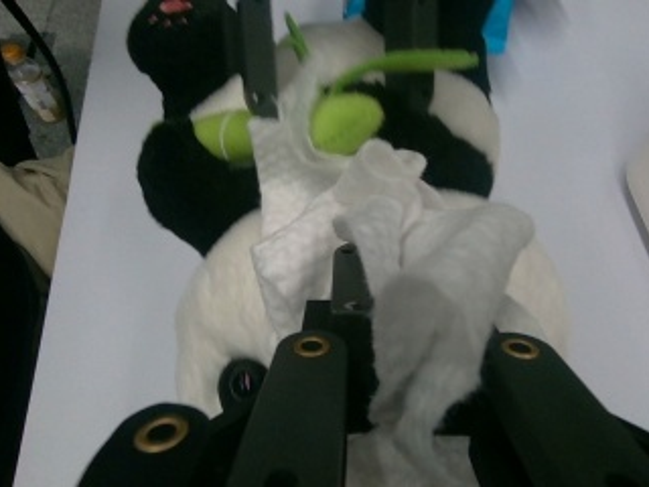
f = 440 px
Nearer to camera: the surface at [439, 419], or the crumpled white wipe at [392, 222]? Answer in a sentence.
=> Of the surface at [439, 419] and the crumpled white wipe at [392, 222], the one in front from the camera's view is the surface at [439, 419].
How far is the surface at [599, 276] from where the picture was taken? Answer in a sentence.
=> The estimated depth of the surface at [599, 276] from the camera is 244 millimeters.
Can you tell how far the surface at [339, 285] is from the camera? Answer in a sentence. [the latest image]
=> As far as I can tell, the surface at [339, 285] is 85 millimeters from the camera.
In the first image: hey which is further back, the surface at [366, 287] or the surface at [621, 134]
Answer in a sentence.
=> Of the surface at [366, 287] and the surface at [621, 134], the one sitting further away is the surface at [621, 134].
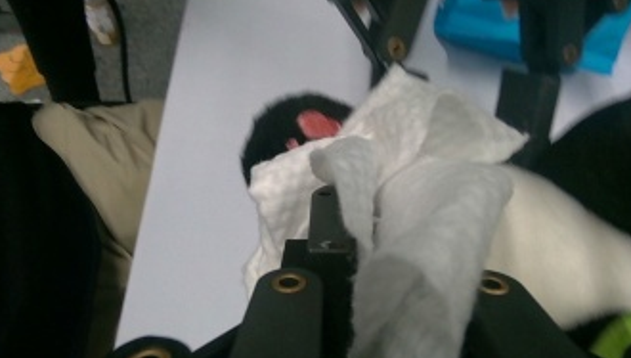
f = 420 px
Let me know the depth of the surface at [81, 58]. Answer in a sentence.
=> From the viewpoint of this photo, the surface at [81, 58] is 483 millimeters away.
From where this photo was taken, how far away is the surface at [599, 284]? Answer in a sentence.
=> The camera sees the surface at [599, 284] at a depth of 111 millimeters.
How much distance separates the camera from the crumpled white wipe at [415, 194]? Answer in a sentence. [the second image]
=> The distance from the camera to the crumpled white wipe at [415, 194] is 84 millimeters.
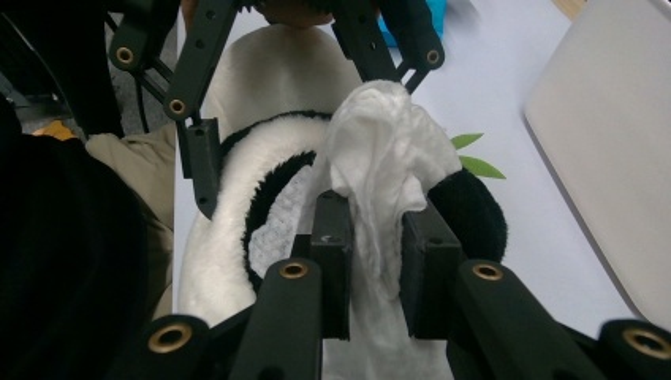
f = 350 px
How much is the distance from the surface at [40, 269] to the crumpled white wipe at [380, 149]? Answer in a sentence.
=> Going straight from the surface at [40, 269] to the crumpled white wipe at [380, 149] covers 308 millimeters.
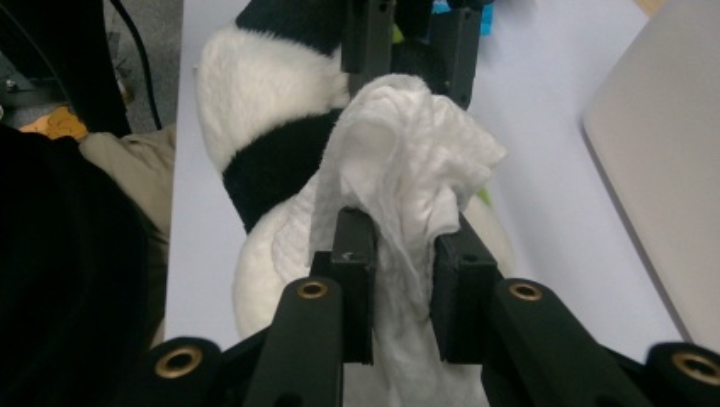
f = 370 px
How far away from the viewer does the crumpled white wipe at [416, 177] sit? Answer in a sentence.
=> From the viewpoint of this photo, the crumpled white wipe at [416, 177] is 77 millimeters away.
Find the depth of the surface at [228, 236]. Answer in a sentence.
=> The depth of the surface at [228, 236] is 255 millimeters.
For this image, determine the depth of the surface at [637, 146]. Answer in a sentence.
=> The surface at [637, 146] is at a depth of 259 millimeters.
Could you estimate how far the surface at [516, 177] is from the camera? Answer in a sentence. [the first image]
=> The surface at [516, 177] is at a depth of 277 millimeters.
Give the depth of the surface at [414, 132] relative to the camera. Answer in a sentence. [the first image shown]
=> The surface at [414, 132] sits 148 millimeters from the camera.
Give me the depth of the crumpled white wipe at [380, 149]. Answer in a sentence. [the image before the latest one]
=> In camera coordinates, the crumpled white wipe at [380, 149] has a depth of 89 millimeters.
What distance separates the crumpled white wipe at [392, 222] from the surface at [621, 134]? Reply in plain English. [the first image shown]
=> Straight-line distance, the crumpled white wipe at [392, 222] to the surface at [621, 134]: 294 millimeters.
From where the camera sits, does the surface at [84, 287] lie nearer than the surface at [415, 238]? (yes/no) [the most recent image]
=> No
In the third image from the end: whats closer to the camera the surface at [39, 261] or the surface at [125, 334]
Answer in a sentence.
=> Of the surface at [39, 261] and the surface at [125, 334], the lower depth value goes to the surface at [125, 334].
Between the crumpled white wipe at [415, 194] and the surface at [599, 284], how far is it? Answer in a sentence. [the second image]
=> Going straight from the surface at [599, 284] to the crumpled white wipe at [415, 194] covers 68 millimeters.
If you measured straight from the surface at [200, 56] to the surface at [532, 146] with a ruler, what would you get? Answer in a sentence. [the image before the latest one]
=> The segment joining the surface at [200, 56] and the surface at [532, 146] has a length of 321 millimeters.
